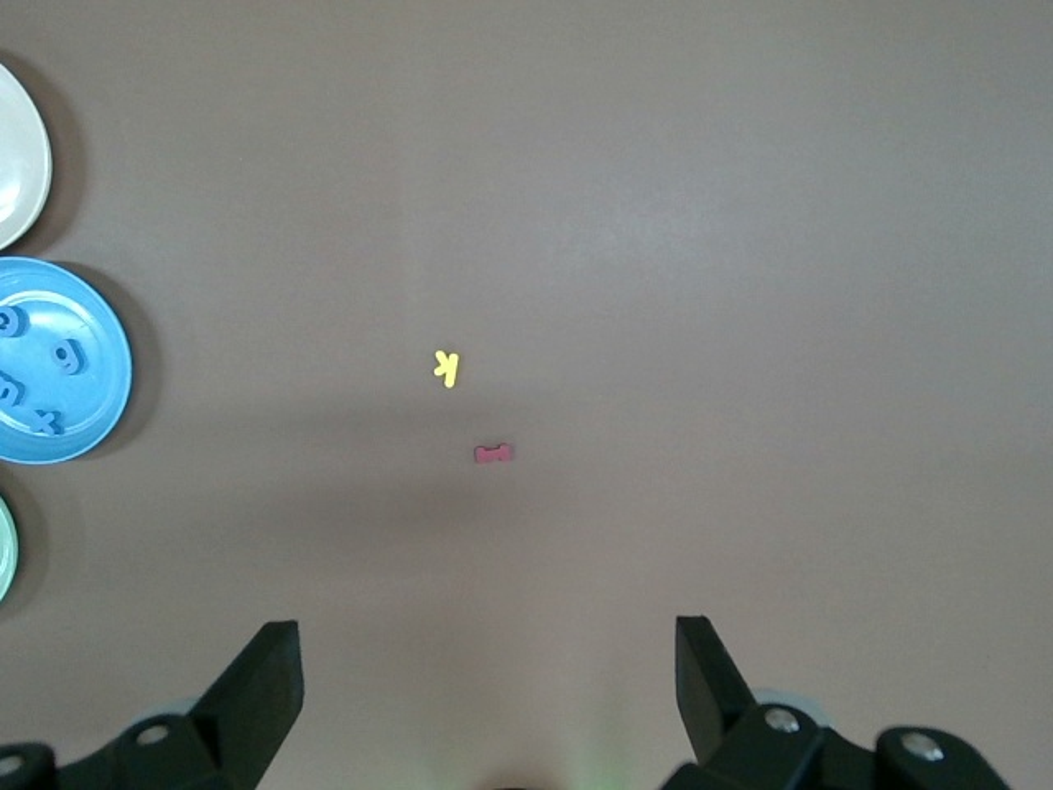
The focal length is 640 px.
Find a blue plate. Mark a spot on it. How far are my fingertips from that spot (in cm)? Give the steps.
Where the fingertips would meet: at (488, 629), depth ≈ 16.4 cm
Blue plate: at (63, 344), depth ≈ 61.4 cm
Ahead = object depth - fingertip depth = 61.4 - 16.4 = 45.0 cm
Right of the fingertips ≈ -44.4 cm
Down from the fingertips ≈ -11.1 cm
Straight-line distance = √(ahead² + right² + down²) = √(45.0² + (-44.4)² + (-11.1)²) = 64.2 cm
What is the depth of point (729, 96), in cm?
59.0
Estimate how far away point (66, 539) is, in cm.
65.5
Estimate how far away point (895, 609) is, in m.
0.669
